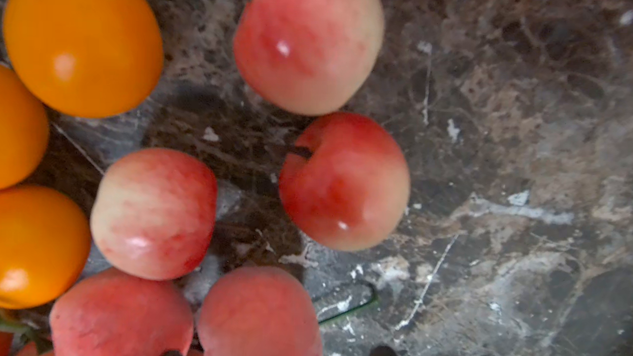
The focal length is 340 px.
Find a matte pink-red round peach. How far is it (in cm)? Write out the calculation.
Location: (260, 338)
Edge pixels: (205, 351), (319, 334)
Apparent size = sqrt((319 - 205)^2 + (351 - 334)^2) = 115 px
True size: about 3.3 cm
Distance = focal length * true size / apparent size = 340 * 3.3 / 115 = 9.8 cm
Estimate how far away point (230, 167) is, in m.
0.113
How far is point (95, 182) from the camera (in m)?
0.113
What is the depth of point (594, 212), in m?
0.124
